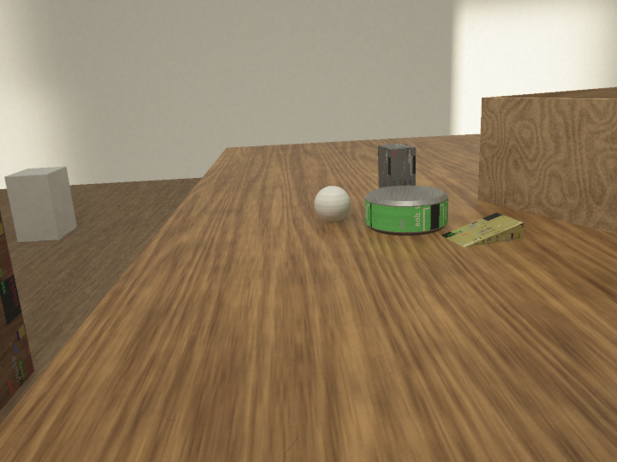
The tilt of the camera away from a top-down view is 74°.
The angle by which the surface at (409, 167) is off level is 90°.
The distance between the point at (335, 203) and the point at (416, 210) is 4 inches.
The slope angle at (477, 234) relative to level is 15°.
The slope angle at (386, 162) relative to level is 90°.
